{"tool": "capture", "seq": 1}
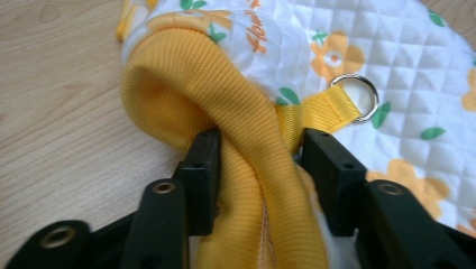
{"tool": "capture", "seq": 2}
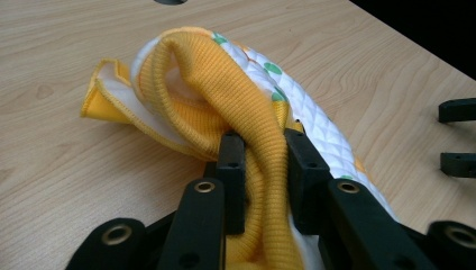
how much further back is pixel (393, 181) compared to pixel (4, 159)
0.043 m
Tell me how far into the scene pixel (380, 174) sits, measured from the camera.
0.204 m
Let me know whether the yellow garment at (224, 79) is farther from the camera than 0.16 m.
Nope
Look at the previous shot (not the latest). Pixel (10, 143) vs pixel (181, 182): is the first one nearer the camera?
Nope
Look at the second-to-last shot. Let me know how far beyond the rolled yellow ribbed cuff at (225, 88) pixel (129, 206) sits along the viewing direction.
0.026 m
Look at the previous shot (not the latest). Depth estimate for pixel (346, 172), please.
0.068 m
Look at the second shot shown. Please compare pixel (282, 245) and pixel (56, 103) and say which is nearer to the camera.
Pixel (282, 245)
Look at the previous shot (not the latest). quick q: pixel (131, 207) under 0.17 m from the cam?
Yep
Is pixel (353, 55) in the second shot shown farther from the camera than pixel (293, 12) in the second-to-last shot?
Yep
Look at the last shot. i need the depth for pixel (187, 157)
0.183 m
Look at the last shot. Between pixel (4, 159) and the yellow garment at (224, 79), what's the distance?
0.166 m
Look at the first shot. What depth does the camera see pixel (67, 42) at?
0.134 m
